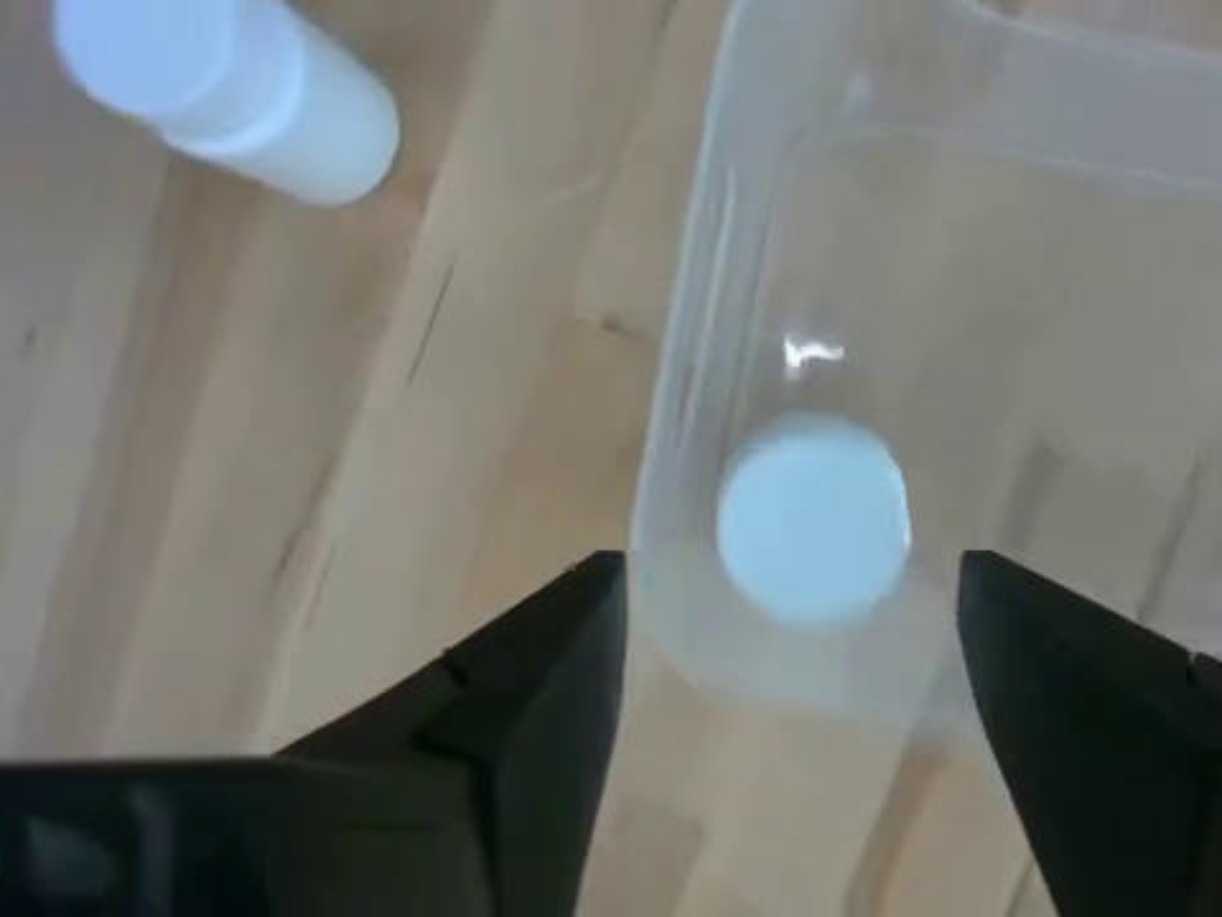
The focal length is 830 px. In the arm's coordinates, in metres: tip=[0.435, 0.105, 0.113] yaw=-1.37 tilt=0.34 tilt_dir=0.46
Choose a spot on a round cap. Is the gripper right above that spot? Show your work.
Round cap: pixel (815, 533)
Where the gripper would land: (810, 552)
Offset right in the picture: about 0.001 m
Offset up in the picture: about 0.003 m
Picture right, in the arm's axes = (cos(yaw), sin(yaw)) = (cos(-1.37), sin(-1.37)) = (0.199, -0.980)
Picture up, in the arm's axes = (-sin(yaw), cos(yaw)) = (0.980, 0.199)
Move = offset right * picture right + offset up * picture up = 0.001 * (0.199, -0.980) + 0.003 * (0.980, 0.199) = (0.003, 0.000) m
Goal = tip + move = (0.435, 0.105) + (0.003, 0.000) = (0.438, 0.105) m
Distance to move = sqrt(0.003^2 + 0.000^2) = 0.003 m
Lined up (within 0.02 m)? 0.003 < 0.02, so yes
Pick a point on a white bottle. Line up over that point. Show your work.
White bottle: pixel (220, 72)
Where the gripper would land: (810, 552)
Offset right in the picture: about -0.116 m
Offset up in the picture: about 0.093 m
Picture right, in the arm's axes = (cos(yaw), sin(yaw)) = (cos(-1.37), sin(-1.37)) = (0.199, -0.980)
Picture up, in the arm's axes = (-sin(yaw), cos(yaw)) = (0.980, 0.199)
Move = offset right * picture right + offset up * picture up = -0.116 * (0.199, -0.980) + 0.093 * (0.980, 0.199) = (0.068, 0.132) m
Goal = tip + move = (0.435, 0.105) + (0.068, 0.132) = (0.503, 0.237) m
Distance to move = sqrt(0.068^2 + 0.132^2) = 0.148 m
Lined up already (within 0.02 m)? 0.148 >= 0.02, so no
